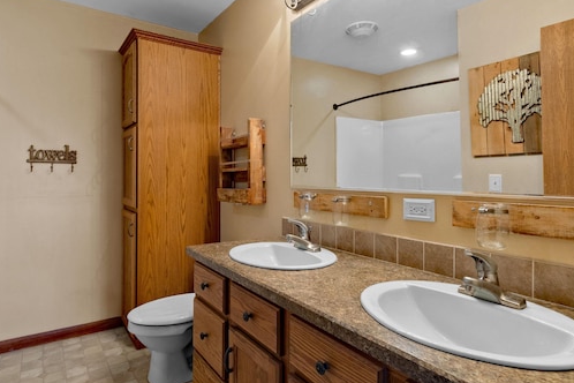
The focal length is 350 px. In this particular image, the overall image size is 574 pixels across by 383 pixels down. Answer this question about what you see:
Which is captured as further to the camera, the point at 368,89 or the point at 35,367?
the point at 35,367

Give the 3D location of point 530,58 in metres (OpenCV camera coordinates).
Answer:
(0.70, -0.38, 1.05)

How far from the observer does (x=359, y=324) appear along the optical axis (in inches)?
31.8

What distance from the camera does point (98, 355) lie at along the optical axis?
223cm

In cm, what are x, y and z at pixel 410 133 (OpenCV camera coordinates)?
(47, -22, 138)

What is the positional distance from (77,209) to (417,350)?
258 cm

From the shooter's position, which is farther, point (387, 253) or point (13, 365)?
point (13, 365)

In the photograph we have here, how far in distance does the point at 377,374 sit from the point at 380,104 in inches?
41.9

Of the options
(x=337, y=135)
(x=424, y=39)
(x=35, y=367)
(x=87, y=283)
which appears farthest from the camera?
(x=87, y=283)

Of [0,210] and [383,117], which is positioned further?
[0,210]

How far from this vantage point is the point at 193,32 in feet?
9.92

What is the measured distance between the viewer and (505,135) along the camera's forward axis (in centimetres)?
112

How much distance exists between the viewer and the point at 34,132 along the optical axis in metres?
2.36

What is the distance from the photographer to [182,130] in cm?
246

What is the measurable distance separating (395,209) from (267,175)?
3.04 feet

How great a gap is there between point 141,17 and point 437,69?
2419 mm

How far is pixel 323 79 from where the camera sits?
5.70ft

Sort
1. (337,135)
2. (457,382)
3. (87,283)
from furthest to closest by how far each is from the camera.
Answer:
(87,283), (337,135), (457,382)

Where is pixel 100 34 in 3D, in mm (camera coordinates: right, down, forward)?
(-1424, -1199, 2611)

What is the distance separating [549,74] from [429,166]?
434 millimetres

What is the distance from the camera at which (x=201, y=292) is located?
5.07 ft

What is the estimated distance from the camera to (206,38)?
2909mm

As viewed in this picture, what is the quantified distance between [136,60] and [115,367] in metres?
1.99
